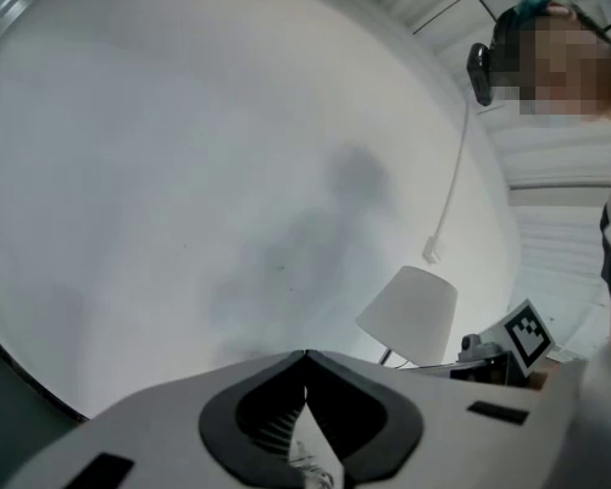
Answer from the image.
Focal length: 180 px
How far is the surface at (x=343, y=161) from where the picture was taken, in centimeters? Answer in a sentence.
From where the picture was taken, the surface at (x=343, y=161) is about 55 cm away.
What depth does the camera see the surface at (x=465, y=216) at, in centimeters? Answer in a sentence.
From the lens, the surface at (x=465, y=216) is about 82 cm away.
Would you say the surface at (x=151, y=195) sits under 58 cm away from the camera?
yes
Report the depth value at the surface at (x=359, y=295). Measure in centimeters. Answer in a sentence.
Seen from the camera, the surface at (x=359, y=295) lies at a depth of 58 cm.
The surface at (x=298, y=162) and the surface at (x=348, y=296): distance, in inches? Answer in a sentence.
The actual distance between the surface at (x=298, y=162) and the surface at (x=348, y=296) is close to 17 in.
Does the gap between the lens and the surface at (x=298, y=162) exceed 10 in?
yes
